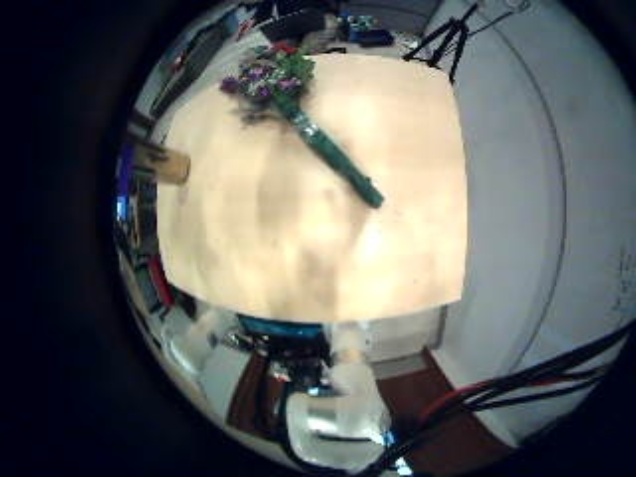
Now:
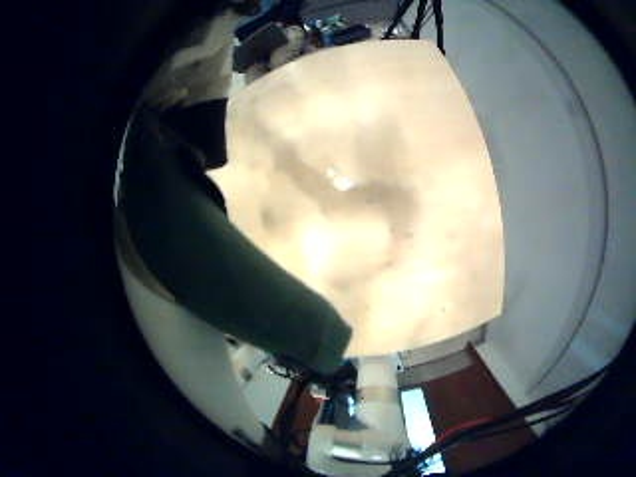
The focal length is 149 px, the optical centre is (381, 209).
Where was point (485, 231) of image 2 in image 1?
[454, 222]
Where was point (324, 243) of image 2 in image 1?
[330, 206]
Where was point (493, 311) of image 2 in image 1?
[458, 291]
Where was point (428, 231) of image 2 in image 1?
[412, 212]
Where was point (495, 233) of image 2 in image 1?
[462, 226]
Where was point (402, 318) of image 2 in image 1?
[382, 284]
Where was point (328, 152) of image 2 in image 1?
[349, 136]
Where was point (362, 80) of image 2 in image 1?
[385, 88]
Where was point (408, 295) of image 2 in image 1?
[390, 261]
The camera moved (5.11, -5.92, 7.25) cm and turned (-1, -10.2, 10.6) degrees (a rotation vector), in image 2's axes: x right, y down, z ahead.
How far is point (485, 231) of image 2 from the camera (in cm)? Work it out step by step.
Same point in image 1: (454, 222)
Lens distortion: too large to triangulate
Depth ~ 27.0 cm
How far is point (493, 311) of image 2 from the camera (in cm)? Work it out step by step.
Same point in image 1: (458, 291)
Lens distortion: too large to triangulate
Depth ~ 27.1 cm
